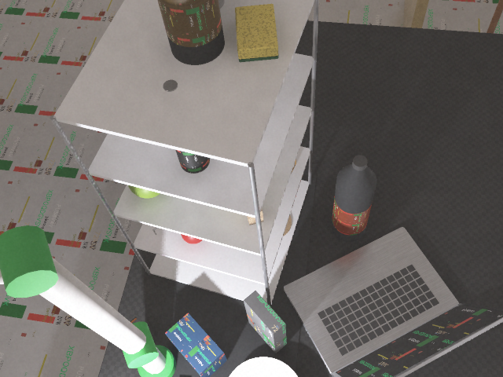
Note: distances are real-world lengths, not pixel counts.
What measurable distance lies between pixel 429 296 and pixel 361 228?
0.223m

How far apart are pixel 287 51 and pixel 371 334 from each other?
71.3 centimetres

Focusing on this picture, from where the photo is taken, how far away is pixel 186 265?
140.5 cm

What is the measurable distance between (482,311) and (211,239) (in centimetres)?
59.3

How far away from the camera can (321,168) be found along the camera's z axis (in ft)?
5.029

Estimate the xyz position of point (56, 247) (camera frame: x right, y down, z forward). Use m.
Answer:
(-0.774, 0.232, 2.214)

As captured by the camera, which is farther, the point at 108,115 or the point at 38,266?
the point at 108,115

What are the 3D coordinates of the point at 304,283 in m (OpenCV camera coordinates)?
(0.129, 0.232, 1.355)

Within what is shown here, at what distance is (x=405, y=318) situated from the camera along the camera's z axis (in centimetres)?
129.4

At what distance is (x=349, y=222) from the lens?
1.325 metres

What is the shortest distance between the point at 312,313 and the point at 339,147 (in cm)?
49.1

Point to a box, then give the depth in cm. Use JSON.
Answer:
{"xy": [196, 345], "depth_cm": 123.0}

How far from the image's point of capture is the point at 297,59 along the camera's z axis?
1089mm

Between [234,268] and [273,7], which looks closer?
[273,7]

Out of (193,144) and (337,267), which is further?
(337,267)

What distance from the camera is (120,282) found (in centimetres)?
212.0

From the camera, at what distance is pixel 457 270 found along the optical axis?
1.360 m

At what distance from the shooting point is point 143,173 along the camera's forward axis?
3.219 feet
